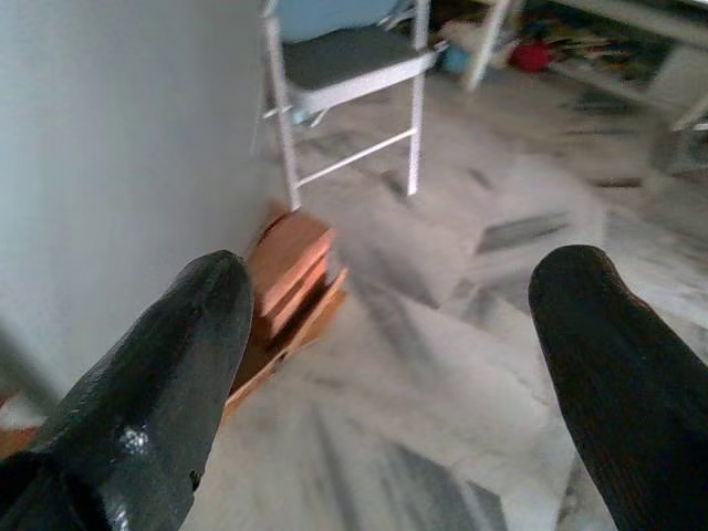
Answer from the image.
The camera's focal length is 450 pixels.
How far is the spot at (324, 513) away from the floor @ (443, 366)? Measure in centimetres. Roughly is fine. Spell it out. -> Thirty-six centimetres
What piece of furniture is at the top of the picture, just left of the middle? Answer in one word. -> Chair
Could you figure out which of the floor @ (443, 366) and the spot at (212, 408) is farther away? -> The floor @ (443, 366)
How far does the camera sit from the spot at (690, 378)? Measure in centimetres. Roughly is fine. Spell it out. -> Six centimetres
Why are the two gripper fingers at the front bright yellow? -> They aren't yellow; both gripper fingers are black.
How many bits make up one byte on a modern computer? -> Eight bits
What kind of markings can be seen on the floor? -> The pale floor has darker grey streaks and patches running across it.
